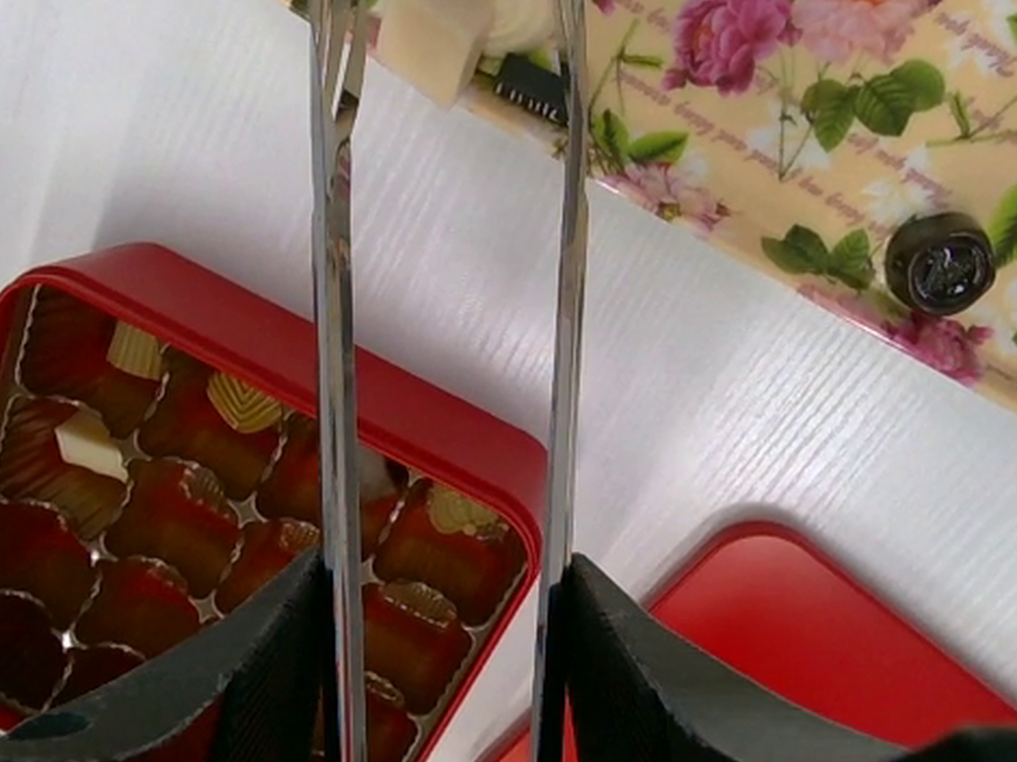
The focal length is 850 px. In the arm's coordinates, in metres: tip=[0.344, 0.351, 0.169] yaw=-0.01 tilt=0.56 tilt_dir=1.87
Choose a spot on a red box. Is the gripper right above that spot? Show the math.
Red box: at (459, 466)
Where the gripper would land: (535, 371)
Error right in the image ~ -0.017 m
Error up in the image ~ -0.017 m
Image right, in the arm's axes = (cos(yaw), sin(yaw)) = (cos(-0.01), sin(-0.01)) = (1.000, -0.010)
Image up, in the arm's axes = (-sin(yaw), cos(yaw)) = (0.010, 1.000)
Move = error right * image right + error up * image up = -0.017 * (1.000, -0.010) + (-0.017) * (0.010, 1.000) = (-0.017, -0.017) m
New position = tip + move = (0.344, 0.351) + (-0.017, -0.017) = (0.327, 0.334) m
Length of the move = sqrt((-0.017)**2 + (-0.017)**2) = 0.024 m
Lined up (within 0.02 m)? 0.024 >= 0.02, so no
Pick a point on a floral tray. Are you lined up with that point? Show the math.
Floral tray: at (799, 98)
Where the gripper would land: (535, 371)
Error right in the image ~ 0.072 m
Error up in the image ~ 0.085 m
Image right, in the arm's axes = (cos(yaw), sin(yaw)) = (cos(-0.01), sin(-0.01)) = (1.000, -0.010)
Image up, in the arm's axes = (-sin(yaw), cos(yaw)) = (0.010, 1.000)
Move = error right * image right + error up * image up = 0.072 * (1.000, -0.010) + 0.085 * (0.010, 1.000) = (0.073, 0.084) m
New position = tip + move = (0.344, 0.351) + (0.073, 0.084) = (0.417, 0.435) m
Length of the move = sqrt(0.073**2 + 0.084**2) = 0.111 m
Lined up (within 0.02 m)? 0.111 >= 0.02, so no
